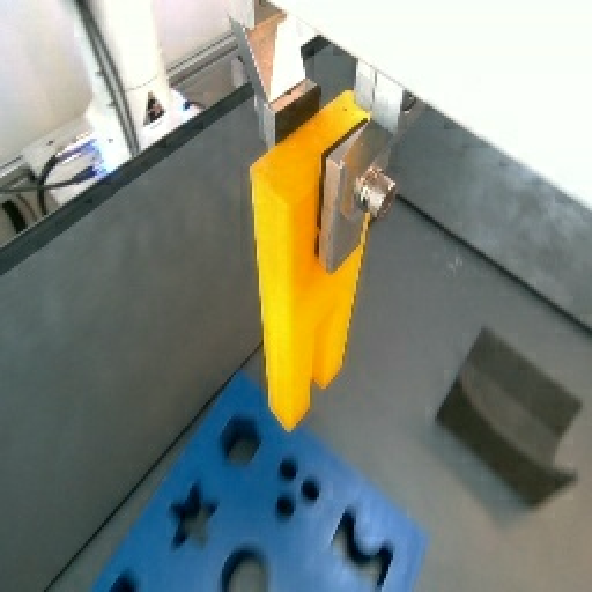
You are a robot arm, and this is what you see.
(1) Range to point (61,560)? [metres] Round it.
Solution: It's roughly 0.36 m from the lens.
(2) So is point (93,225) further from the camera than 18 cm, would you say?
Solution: Yes.
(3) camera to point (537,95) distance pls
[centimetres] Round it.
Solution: Depth: 6 cm.
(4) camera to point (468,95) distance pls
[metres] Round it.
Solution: The depth is 0.07 m.
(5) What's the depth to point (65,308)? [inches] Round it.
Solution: Somewhere near 14 in.
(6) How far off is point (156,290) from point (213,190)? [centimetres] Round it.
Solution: 11 cm
